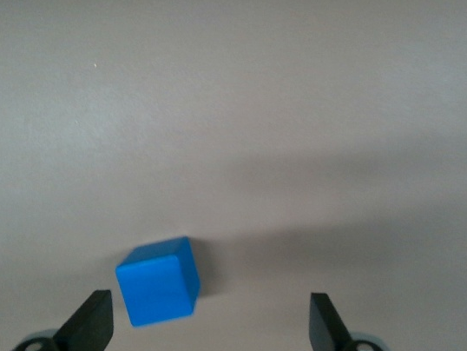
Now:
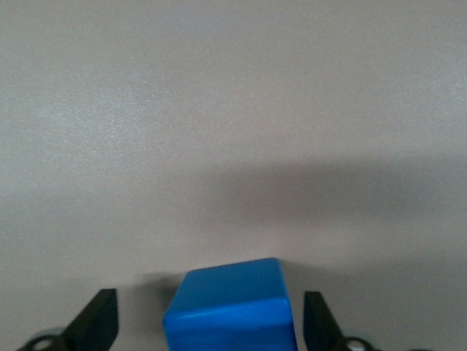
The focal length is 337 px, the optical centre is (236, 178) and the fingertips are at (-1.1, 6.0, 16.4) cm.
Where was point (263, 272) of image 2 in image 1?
[174, 243]
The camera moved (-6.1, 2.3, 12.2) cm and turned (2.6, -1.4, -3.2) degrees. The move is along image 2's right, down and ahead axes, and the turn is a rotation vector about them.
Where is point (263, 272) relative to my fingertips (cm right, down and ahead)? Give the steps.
Same point in image 1: (174, 243)
Lens distortion: small
With the camera's turn undone = (174, 243) rotated by (-2.6, 1.4, 3.2) degrees = (178, 255)
Disparity in x = 178 - 263 = -85 px
Pixels from centre = 178 - 236 = -58 px
Depth = (focal length × move right - pixels from centre × move ahead) / disparity = (337 × (-6.1) - (-58) × 12.2) / (-85) = (-2055.7 - (-707.6)) / (-85) = -1348.1 / (-85) = 15.9 cm
Right of the camera = (x - centre x) × depth / focal length = (263 - 236) × 15.9 / 337 = 1.3 cm
Down from the camera = (y - centre y) × depth / focal length = (272 - 178) × 15.9 / 337 = 4.4 cm
Offset = (right, down, depth) - fingertips = (1.3, 4.4, 15.9) - (-1.1, 6.0, 16.4) = (2.4, -1.6, -0.5) cm
Between the fingers? maybe
